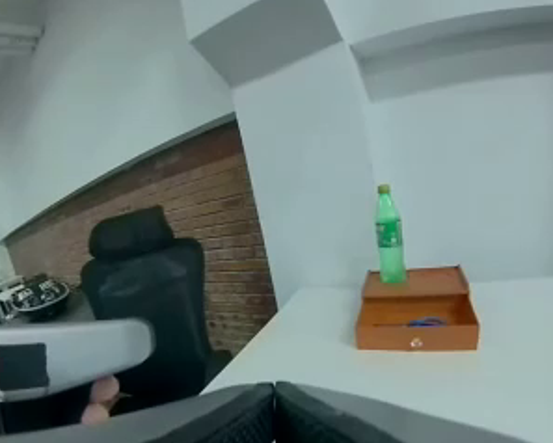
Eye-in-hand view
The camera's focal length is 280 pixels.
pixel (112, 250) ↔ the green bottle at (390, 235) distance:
96 centimetres.
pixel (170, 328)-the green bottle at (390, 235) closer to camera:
The green bottle at (390, 235).
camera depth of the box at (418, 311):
58 centimetres.
